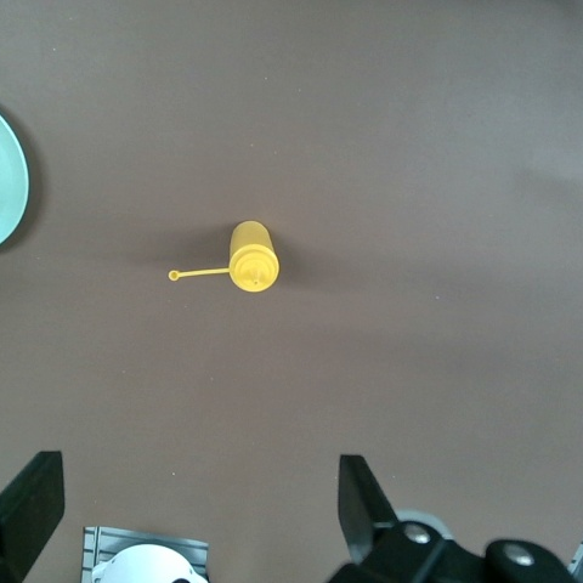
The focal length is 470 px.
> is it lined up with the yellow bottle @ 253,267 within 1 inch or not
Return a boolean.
False
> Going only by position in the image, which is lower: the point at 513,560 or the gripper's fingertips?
The point at 513,560.
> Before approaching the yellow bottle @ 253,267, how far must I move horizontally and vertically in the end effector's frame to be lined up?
1.1 inches to the right, then 2.0 inches up.
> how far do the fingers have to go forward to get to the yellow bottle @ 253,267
11.2 inches.
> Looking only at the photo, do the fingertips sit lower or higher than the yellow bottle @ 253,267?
Lower.
